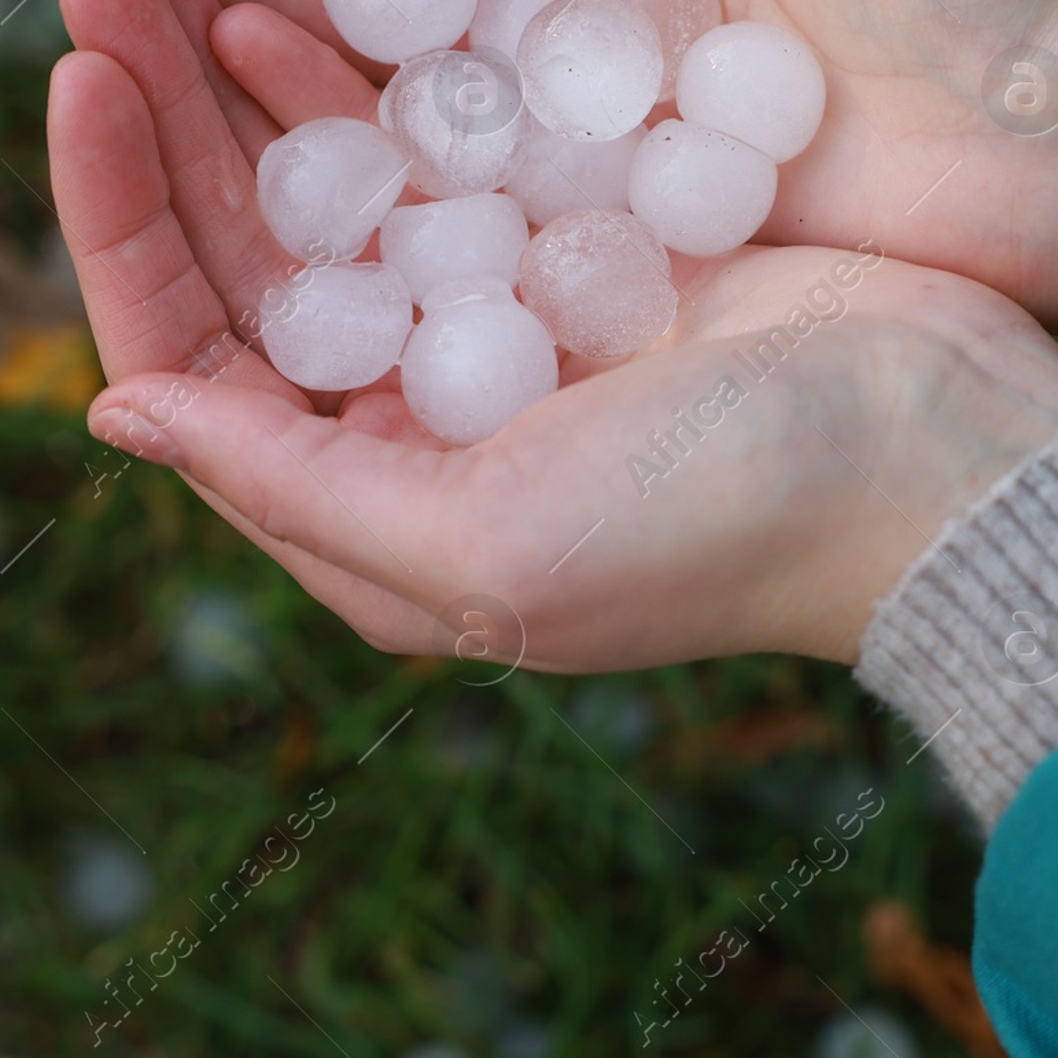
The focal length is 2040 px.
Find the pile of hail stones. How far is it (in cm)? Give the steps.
Location: (518, 165)
Edges: (266, 341), (771, 25)
Size in pixels = sqrt((771 - 266)^2 + (341 - 25)^2) = 596 px
Physical size: about 9.3 cm
Distance from the camera = focal length * physical size / size in pixels = 2040 * 9.3 / 596 = 31.8 cm
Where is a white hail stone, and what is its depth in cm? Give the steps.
Location: (328, 185)
Edges: (273, 236), (387, 135)
Size in pixels = sqrt((387 - 273)^2 + (236 - 135)^2) = 152 px
Physical size: about 2.3 cm
Distance from the camera = focal length * physical size / size in pixels = 2040 * 2.3 / 152 = 30.9 cm
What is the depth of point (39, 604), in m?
0.386
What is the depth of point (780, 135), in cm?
31.6
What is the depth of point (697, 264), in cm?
32.2
